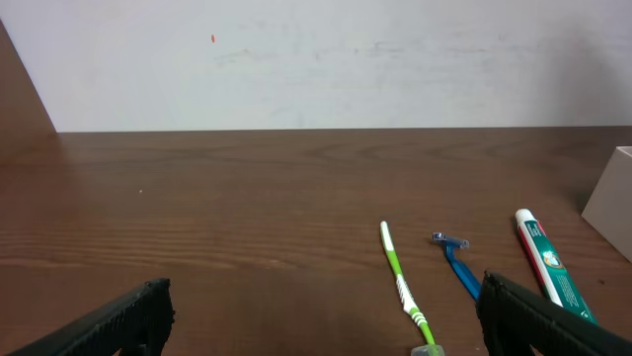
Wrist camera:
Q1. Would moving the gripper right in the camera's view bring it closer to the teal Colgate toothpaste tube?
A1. yes

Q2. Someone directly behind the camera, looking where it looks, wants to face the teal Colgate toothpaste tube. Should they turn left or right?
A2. right

